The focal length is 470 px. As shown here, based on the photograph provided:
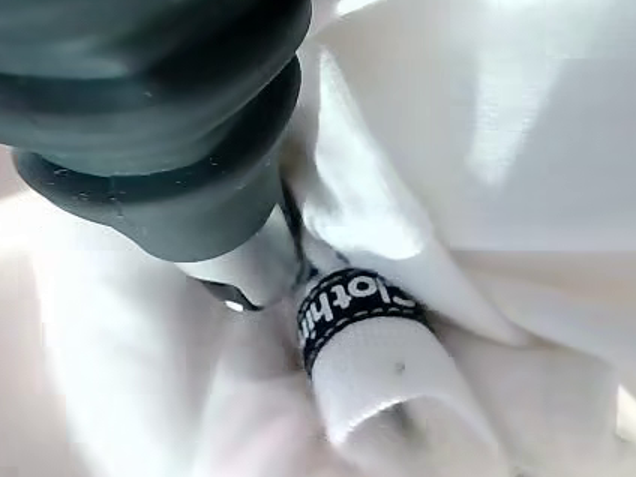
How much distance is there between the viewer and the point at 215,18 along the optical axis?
0.07m

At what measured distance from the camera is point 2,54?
0.227ft

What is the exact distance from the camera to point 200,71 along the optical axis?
7.2 cm

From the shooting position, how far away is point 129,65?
0.07 m

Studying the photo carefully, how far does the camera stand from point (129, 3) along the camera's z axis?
0.06 meters

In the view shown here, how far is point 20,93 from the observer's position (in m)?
0.07

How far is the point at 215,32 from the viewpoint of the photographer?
72 millimetres
